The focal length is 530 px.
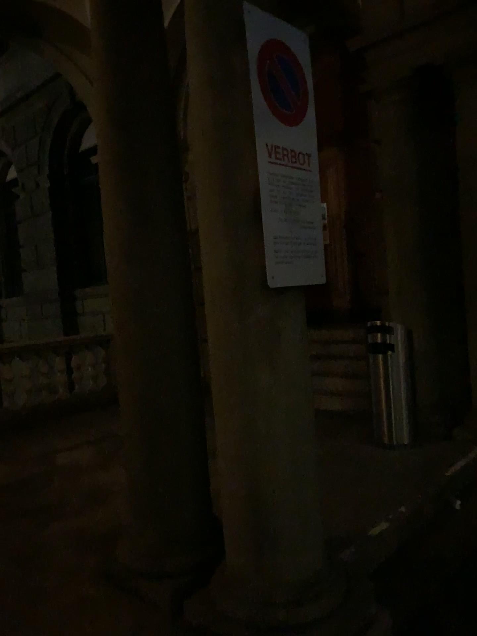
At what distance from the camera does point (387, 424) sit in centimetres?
434

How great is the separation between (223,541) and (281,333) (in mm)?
899

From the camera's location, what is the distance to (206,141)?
2.04 m

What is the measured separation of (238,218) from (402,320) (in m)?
3.16

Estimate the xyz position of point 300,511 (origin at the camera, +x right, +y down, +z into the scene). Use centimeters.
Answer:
(25, 78, 205)

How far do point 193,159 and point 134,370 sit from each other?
1015 millimetres

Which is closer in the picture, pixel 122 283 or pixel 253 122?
pixel 253 122

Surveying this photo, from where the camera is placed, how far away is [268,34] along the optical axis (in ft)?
6.59

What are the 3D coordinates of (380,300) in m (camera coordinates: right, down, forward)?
(1.29, -0.09, 4.76)

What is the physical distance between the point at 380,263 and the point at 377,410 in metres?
1.32

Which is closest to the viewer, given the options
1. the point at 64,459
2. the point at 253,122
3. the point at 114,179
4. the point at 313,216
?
the point at 253,122

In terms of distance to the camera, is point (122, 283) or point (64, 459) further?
point (64, 459)

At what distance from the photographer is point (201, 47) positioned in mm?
2012

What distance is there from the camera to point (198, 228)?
83.2 inches

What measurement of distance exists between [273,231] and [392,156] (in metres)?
3.20

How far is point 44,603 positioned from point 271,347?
162cm

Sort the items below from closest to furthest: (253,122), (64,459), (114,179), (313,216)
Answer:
(253,122)
(313,216)
(114,179)
(64,459)

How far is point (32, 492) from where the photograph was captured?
3855mm

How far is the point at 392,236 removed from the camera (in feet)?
15.5

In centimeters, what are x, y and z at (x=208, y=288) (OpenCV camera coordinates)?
(-12, -9, 212)

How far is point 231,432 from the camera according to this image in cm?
206

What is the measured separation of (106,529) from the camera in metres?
3.16
